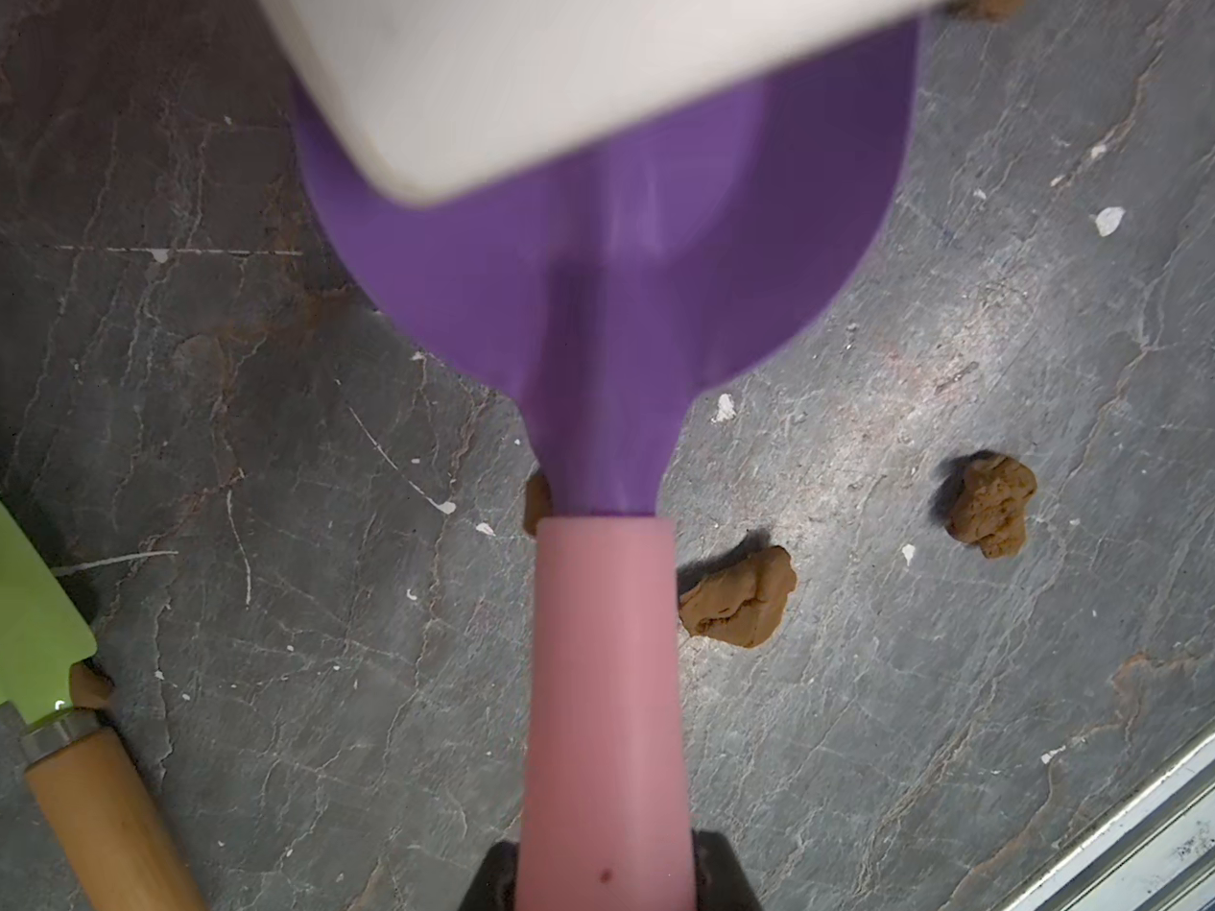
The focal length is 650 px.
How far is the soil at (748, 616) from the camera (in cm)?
18.4
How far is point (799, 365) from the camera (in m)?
0.18
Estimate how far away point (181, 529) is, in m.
0.18
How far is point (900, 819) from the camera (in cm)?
22.2
